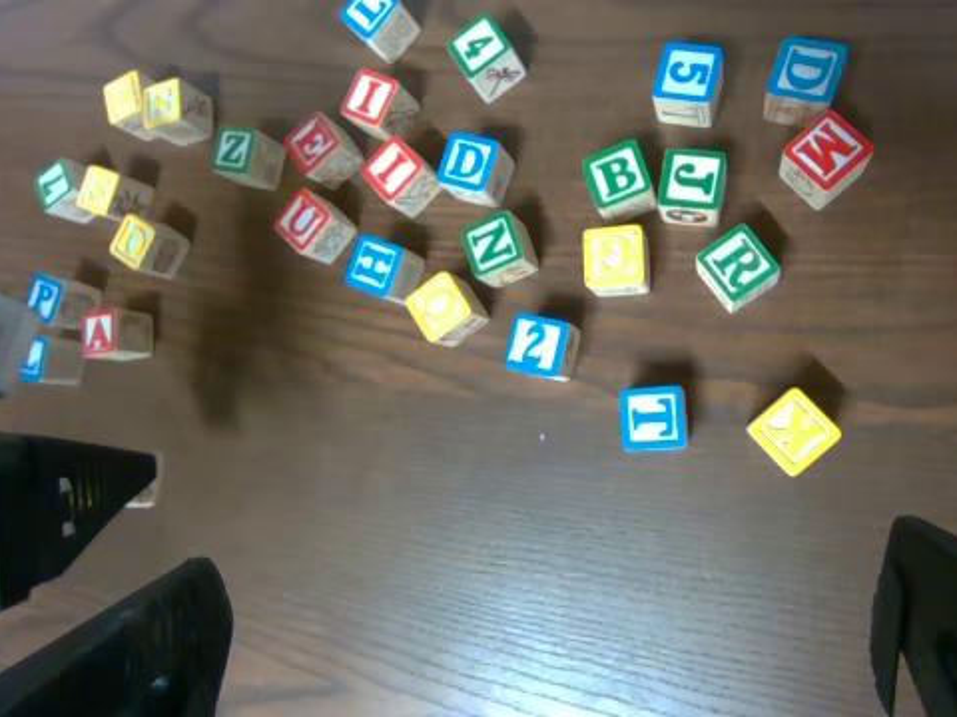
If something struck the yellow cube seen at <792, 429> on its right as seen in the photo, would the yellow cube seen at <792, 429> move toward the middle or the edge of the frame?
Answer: The middle
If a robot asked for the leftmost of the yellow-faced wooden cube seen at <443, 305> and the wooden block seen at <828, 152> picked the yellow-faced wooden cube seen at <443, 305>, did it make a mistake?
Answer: No
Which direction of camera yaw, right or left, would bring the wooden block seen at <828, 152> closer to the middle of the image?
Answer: Right
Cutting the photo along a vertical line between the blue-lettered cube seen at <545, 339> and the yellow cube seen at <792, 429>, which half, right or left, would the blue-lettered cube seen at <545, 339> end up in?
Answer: Left
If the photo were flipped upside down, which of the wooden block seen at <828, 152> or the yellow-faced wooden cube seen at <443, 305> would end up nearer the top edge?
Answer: The yellow-faced wooden cube
